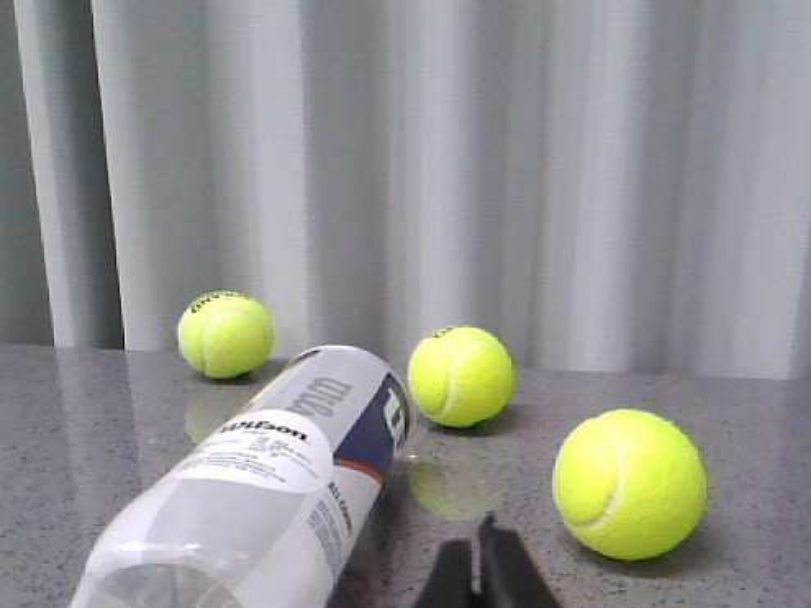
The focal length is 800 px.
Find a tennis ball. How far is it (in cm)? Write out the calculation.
Location: (461, 376)
Opposite edges: (408, 376), (515, 376)
Apparent size = 515 − 408 = 107 px
True size ≈ 6.8 cm
Depth = focal length × true size ÷ apparent size = 800 × 6.8 ÷ 107 = 50.8 cm
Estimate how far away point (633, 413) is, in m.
0.357
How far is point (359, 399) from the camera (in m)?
0.352
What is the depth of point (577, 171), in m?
0.627
